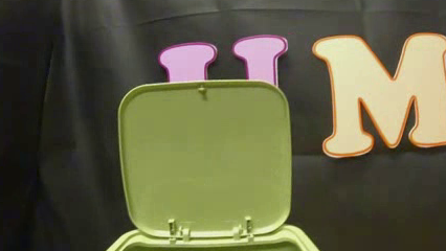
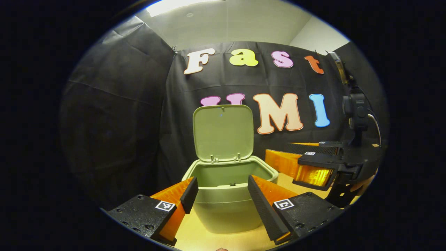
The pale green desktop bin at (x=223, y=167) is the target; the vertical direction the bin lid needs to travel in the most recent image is down.
